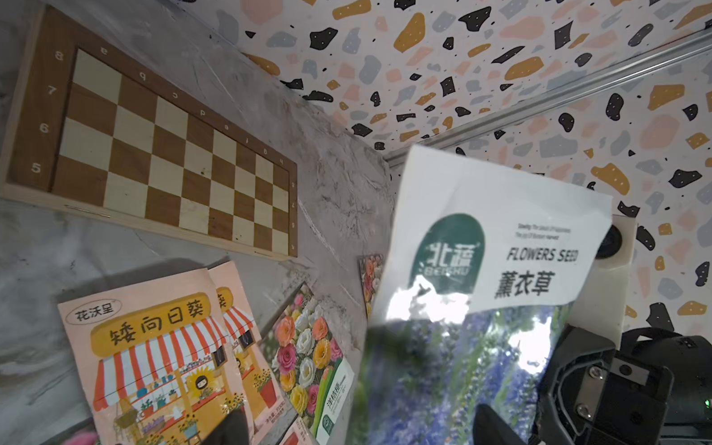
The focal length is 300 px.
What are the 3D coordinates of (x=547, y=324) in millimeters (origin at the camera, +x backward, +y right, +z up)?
(-114, 75, -38)

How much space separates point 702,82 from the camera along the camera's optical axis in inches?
23.41

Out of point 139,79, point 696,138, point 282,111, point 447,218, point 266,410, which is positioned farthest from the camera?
point 696,138

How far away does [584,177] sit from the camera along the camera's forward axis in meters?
0.67

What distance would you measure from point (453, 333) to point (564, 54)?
27.57 inches

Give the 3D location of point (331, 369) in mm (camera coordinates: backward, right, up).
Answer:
(-418, -34, -199)

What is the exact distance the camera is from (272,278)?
36.5cm

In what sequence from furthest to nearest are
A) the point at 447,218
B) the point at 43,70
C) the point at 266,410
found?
1. the point at 266,410
2. the point at 43,70
3. the point at 447,218

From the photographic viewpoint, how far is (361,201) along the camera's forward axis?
2.046 ft

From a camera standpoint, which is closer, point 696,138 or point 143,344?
point 143,344

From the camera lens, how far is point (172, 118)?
0.902 ft

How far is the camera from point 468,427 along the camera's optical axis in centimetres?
10.2

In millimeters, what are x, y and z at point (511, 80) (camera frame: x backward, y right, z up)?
(-634, 317, 268)

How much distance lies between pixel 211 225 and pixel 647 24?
2.559ft

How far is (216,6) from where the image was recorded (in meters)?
0.38

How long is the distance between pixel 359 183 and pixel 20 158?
0.49m

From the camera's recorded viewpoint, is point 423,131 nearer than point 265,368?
No

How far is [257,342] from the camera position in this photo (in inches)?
12.79

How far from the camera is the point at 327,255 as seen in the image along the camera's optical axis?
0.48m

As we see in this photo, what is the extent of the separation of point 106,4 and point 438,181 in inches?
13.97

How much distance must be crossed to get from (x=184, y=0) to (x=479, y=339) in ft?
1.47

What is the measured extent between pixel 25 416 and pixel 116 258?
0.340 ft

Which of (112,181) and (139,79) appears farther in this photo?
(139,79)
